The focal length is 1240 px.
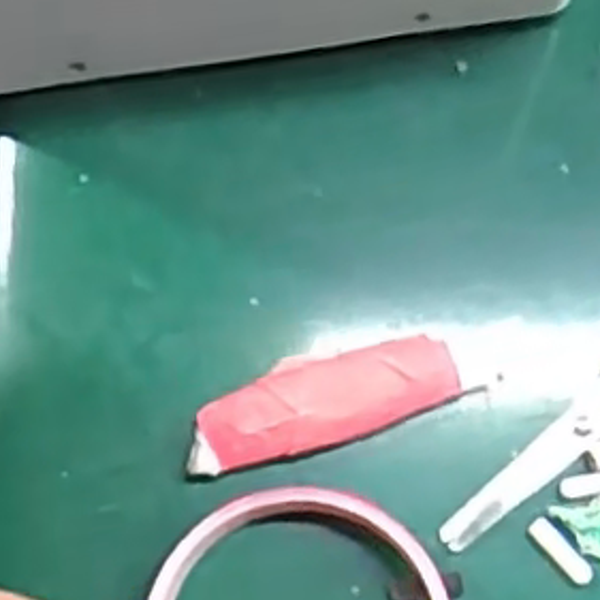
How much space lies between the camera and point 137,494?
0.366 meters

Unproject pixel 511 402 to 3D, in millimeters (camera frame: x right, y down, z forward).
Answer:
(62, 30, 370)

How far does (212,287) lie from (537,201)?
0.105 metres

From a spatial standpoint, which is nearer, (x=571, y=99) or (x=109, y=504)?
(x=109, y=504)

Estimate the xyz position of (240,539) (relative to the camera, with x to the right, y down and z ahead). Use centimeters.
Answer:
(-1.7, 6.9, 36.3)

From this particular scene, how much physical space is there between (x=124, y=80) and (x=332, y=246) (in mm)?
88

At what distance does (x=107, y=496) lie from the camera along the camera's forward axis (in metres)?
0.366

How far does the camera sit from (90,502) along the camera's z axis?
1.200 ft

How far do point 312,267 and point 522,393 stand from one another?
2.90 inches

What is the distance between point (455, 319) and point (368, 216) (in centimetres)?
4.3

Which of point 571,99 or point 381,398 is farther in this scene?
point 571,99

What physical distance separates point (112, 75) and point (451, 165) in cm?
11.2

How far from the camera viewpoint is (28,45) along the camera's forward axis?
0.370 meters

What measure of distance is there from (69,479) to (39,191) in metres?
0.093

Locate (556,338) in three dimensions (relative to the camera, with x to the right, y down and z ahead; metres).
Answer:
(0.077, 0.011, 0.374)

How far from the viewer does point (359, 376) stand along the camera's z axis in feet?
1.208

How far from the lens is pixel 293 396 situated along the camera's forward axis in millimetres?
362

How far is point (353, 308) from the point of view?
0.380 meters

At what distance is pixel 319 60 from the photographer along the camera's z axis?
0.409m

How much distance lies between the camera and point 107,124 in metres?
0.401

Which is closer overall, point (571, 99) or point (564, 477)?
point (564, 477)
